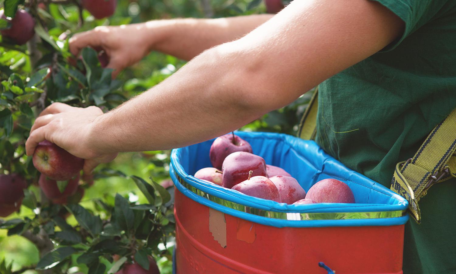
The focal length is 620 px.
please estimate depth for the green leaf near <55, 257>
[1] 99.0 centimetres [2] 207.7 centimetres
[1]
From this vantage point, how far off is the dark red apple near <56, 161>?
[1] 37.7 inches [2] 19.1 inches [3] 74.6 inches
[1]
